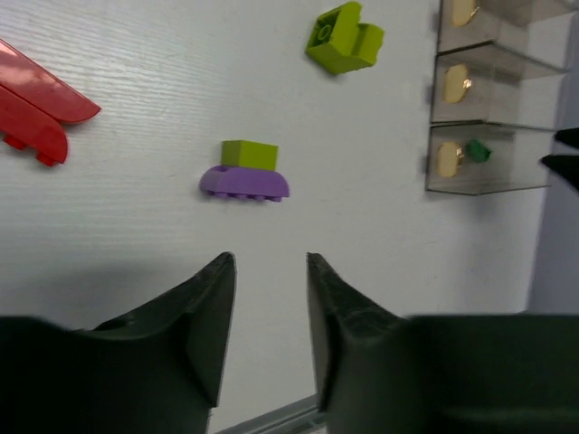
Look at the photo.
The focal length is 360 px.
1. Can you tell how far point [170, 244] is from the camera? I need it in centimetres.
26.6
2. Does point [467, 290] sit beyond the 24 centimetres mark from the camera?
yes
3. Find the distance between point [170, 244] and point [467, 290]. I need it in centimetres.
46.4
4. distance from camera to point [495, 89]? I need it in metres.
0.496
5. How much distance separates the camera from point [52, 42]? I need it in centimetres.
20.7
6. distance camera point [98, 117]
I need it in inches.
8.9
